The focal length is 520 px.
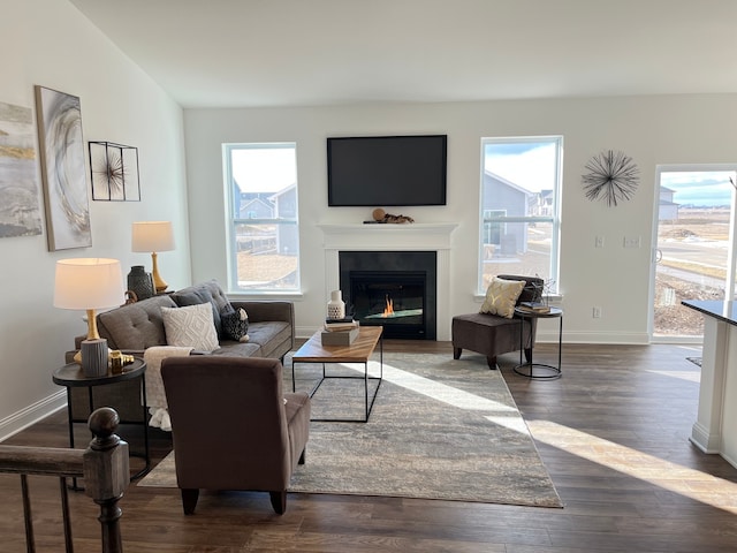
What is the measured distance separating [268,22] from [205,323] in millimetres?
2570

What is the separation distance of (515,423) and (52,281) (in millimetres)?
3627

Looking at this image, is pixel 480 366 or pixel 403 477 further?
pixel 480 366

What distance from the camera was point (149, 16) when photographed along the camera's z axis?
4359mm

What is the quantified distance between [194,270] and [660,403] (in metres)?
5.09

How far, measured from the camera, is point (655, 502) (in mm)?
2652

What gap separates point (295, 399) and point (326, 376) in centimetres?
180

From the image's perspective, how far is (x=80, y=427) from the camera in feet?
12.1

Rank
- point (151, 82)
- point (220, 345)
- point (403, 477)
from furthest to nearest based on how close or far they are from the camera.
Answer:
point (151, 82)
point (220, 345)
point (403, 477)

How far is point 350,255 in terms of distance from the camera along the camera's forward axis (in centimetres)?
611

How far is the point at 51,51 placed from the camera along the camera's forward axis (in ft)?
13.2

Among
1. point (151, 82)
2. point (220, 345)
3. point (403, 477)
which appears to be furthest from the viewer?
point (151, 82)

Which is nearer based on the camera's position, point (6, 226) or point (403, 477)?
point (403, 477)

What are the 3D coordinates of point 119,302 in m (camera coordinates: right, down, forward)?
(-1.40, 0.15, 2.94)

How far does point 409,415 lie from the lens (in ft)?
12.5

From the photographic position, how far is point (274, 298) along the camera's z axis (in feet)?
20.7

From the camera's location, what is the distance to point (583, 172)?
5.73 meters

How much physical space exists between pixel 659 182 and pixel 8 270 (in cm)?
611

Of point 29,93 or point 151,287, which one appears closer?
point 29,93

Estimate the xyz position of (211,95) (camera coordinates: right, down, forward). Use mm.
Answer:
(-1729, -1995, 5746)

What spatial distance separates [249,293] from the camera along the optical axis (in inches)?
252

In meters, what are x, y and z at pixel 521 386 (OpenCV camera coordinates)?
(1.30, 0.93, 4.44)

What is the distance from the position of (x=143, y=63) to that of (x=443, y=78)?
2.99 meters
